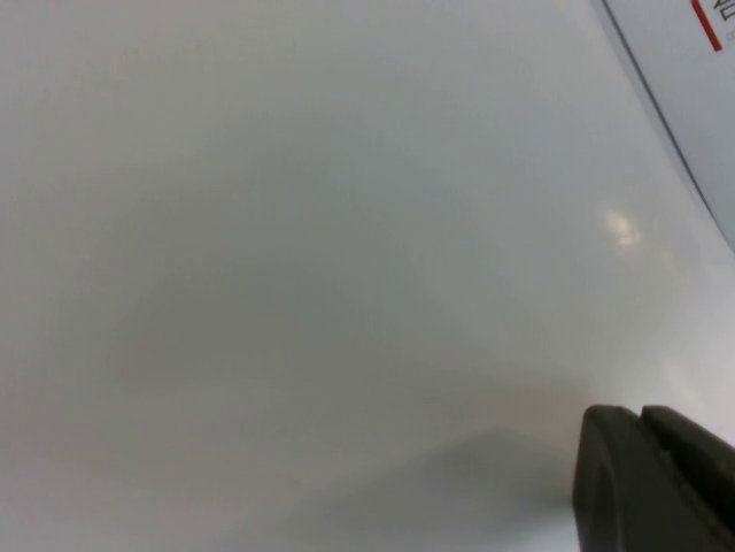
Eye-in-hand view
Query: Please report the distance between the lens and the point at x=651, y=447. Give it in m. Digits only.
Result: 0.095
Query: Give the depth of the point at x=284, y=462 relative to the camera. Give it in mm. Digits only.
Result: 121
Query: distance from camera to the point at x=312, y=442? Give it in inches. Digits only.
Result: 4.8
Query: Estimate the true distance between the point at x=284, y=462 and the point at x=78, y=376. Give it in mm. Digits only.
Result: 38
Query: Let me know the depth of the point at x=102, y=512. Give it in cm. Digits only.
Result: 11.9
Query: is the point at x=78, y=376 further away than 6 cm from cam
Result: Yes
